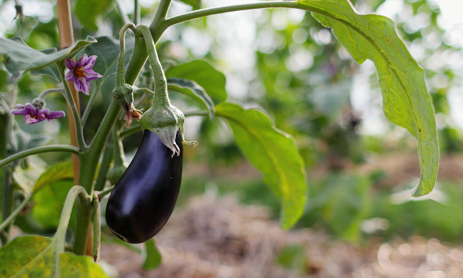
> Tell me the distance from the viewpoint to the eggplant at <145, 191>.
Approximately 313mm.
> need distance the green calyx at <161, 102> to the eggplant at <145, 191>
Approximately 80mm.
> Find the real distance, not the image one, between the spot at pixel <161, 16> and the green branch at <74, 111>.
Approximately 132mm.
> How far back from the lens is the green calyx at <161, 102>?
Approximately 321mm.
